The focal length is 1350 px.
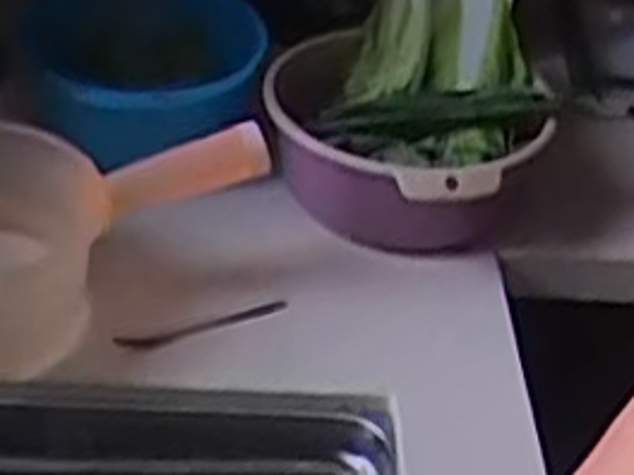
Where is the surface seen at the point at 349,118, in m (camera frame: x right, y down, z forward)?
(0.024, -0.090, 1.019)

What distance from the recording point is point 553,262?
40.29 inches

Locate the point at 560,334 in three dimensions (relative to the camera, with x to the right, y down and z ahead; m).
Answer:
(0.183, 0.073, 1.020)

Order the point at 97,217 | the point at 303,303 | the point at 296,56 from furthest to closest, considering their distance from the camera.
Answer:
the point at 296,56 > the point at 303,303 > the point at 97,217

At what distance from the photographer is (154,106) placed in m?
0.984

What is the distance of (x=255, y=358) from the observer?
908 millimetres

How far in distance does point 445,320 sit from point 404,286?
0.039 metres

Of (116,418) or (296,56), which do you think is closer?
(116,418)

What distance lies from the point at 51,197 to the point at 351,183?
0.216 m

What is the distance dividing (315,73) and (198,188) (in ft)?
0.553

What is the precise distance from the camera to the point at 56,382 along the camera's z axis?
34.47 inches

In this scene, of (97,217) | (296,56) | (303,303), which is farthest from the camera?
(296,56)

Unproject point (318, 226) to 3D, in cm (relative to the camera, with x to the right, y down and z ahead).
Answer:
(0.1, -0.8, 97.5)

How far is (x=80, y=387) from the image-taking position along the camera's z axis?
875mm

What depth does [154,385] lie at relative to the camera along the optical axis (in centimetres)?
87.9

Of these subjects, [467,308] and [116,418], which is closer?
[116,418]

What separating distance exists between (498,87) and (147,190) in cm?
29.0

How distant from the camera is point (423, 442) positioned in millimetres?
1009

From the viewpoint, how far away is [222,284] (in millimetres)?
933

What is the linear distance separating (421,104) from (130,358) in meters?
0.305

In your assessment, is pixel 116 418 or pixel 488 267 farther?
pixel 488 267

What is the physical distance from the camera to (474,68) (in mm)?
1033

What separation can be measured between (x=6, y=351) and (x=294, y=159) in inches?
9.85
